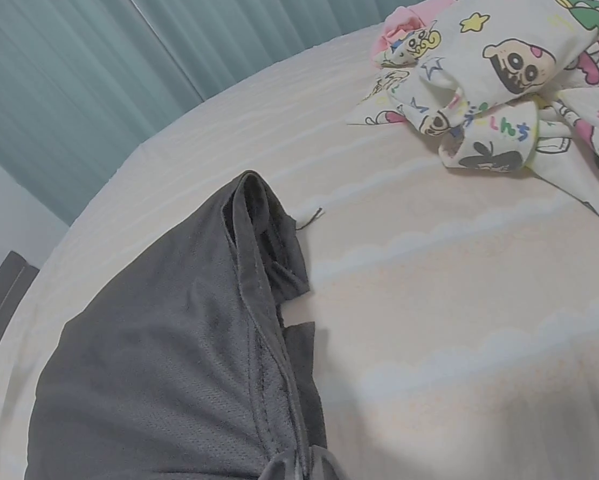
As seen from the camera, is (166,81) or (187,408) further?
(166,81)

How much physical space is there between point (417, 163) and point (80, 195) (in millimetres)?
2425

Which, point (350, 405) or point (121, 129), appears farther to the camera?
point (121, 129)

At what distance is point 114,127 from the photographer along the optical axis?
5.087 feet

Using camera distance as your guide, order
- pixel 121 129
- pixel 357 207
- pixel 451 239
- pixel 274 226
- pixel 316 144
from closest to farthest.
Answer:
1. pixel 451 239
2. pixel 274 226
3. pixel 357 207
4. pixel 316 144
5. pixel 121 129

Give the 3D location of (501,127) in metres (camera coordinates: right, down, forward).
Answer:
(0.122, -0.075, 0.151)

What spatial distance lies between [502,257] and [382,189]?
0.332ft

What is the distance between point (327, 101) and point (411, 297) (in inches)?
14.26

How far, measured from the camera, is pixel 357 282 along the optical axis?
0.522 feet

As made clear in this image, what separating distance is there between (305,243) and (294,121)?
0.265 meters

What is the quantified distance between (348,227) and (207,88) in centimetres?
159.5

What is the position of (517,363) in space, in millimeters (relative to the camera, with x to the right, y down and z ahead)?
(94, 47, 92)

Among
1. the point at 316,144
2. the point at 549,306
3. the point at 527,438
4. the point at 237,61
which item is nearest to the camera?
the point at 527,438

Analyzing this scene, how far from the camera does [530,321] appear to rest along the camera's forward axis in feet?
0.334

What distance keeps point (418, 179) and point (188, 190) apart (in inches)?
12.34

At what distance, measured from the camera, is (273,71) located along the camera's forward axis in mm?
922

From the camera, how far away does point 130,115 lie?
1.513m

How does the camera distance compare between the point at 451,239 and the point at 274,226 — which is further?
the point at 274,226

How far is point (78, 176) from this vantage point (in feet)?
5.712

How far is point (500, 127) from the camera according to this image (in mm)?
151

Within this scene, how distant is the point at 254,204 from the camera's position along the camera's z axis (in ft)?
0.597

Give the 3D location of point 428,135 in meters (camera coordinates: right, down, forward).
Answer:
(0.113, -0.096, 0.237)

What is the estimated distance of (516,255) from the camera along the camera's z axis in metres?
0.128
